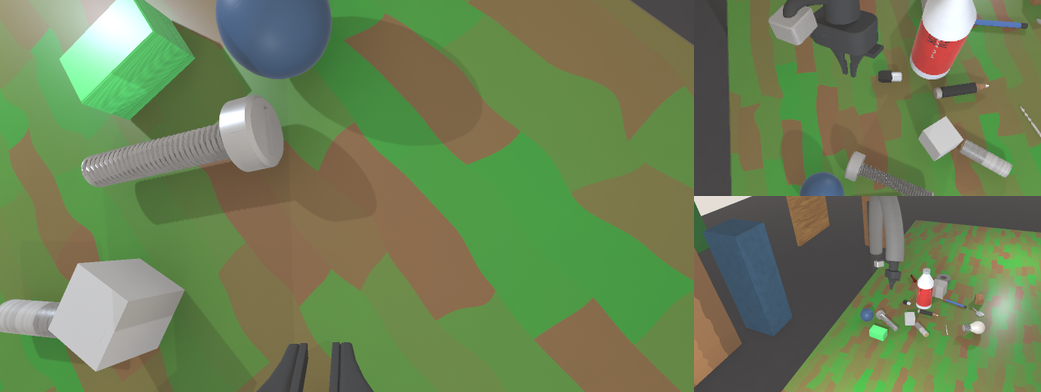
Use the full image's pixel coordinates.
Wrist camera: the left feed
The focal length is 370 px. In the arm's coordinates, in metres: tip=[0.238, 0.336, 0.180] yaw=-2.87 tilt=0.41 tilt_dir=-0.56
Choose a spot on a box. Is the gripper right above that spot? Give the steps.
Box: pixel (125, 58)
Spot straight below the gripper: (378, 300)
Offset right in the picture ≈ -0.132 m
Offset up in the picture ≈ 0.135 m
Picture right, in the arm's axes = (cos(yaw), sin(yaw)) = (cos(-2.87), sin(-2.87)) = (-0.963, -0.268)
Picture up, in the arm's axes = (-sin(yaw), cos(yaw)) = (0.268, -0.963)
Move = offset right × picture right + offset up × picture up = -0.132 × (-0.963, -0.268) + 0.135 × (0.268, -0.963) = (0.163, -0.095) m
New position = tip + move = (0.238, 0.336) + (0.163, -0.095) = (0.401, 0.241) m
Distance to move = √(0.163² + (-0.095)²) = 0.189 m
Lined up (within 0.02 m)? 0.189 ≥ 0.02, so no
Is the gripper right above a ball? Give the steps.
Ball: pixel (275, 34)
Spot straight below the gripper: (378, 300)
Offset right in the picture ≈ -0.032 m
Offset up in the picture ≈ 0.123 m
Picture right, in the arm's axes = (cos(yaw), sin(yaw)) = (cos(-2.87), sin(-2.87)) = (-0.963, -0.268)
Picture up, in the arm's axes = (-sin(yaw), cos(yaw)) = (0.268, -0.963)
Move = offset right × picture right + offset up × picture up = -0.032 × (-0.963, -0.268) + 0.123 × (0.268, -0.963) = (0.064, -0.110) m
New position = tip + move = (0.238, 0.336) + (0.064, -0.110) = (0.302, 0.226) m
Distance to move = √(0.064² + (-0.110)²) = 0.127 m
Lined up (within 0.02 m)? 0.127 ≥ 0.02, so no
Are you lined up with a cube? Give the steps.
Cube: pixel (115, 311)
Spot straight below the gripper: (378, 300)
Offset right in the picture ≈ -0.125 m
Offset up in the picture ≈ -0.002 m
Picture right, in the arm's axes = (cos(yaw), sin(yaw)) = (cos(-2.87), sin(-2.87)) = (-0.963, -0.268)
Picture up, in the arm's axes = (-sin(yaw), cos(yaw)) = (0.268, -0.963)
Move = offset right × picture right + offset up × picture up = -0.125 × (-0.963, -0.268) + (-0.002) × (0.268, -0.963) = (0.120, 0.035) m
New position = tip + move = (0.238, 0.336) + (0.120, 0.035) = (0.358, 0.371) m
Distance to move = √(0.120² + 0.035²) = 0.125 m
Lined up (within 0.02 m)? 0.125 ≥ 0.02, so no
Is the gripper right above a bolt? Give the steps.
Bolt: pixel (240, 134)
Spot straight below the gripper: (378, 300)
Offset right in the picture ≈ -0.056 m
Offset up in the picture ≈ 0.082 m
Picture right, in the arm's axes = (cos(yaw), sin(yaw)) = (cos(-2.87), sin(-2.87)) = (-0.963, -0.268)
Picture up, in the arm's axes = (-sin(yaw), cos(yaw)) = (0.268, -0.963)
Move = offset right × picture right + offset up × picture up = -0.056 × (-0.963, -0.268) + 0.082 × (0.268, -0.963) = (0.076, -0.064) m
New position = tip + move = (0.238, 0.336) + (0.076, -0.064) = (0.314, 0.272) m
Distance to move = √(0.076² + (-0.064)²) = 0.099 m
Lined up (within 0.02 m)? 0.099 ≥ 0.02, so no
